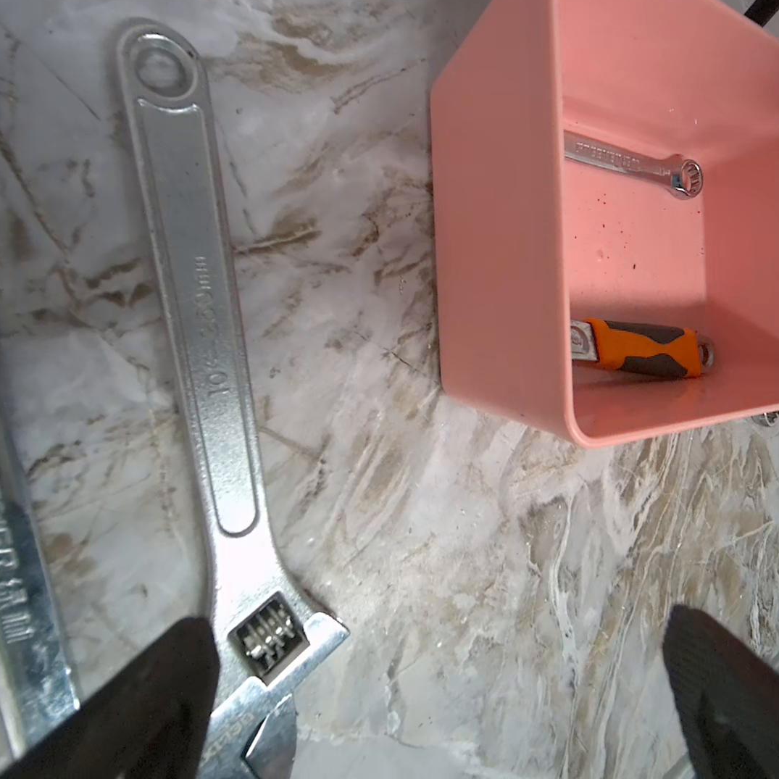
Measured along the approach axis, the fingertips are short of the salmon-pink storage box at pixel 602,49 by 18.3 cm.
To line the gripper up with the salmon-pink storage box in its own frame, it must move 10.5 cm up.
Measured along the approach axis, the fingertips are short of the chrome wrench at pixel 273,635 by 4.7 cm.
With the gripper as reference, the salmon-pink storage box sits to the right.
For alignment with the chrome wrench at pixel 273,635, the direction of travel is left.
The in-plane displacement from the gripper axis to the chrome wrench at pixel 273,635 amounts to 5.8 cm left and 6.7 cm down.
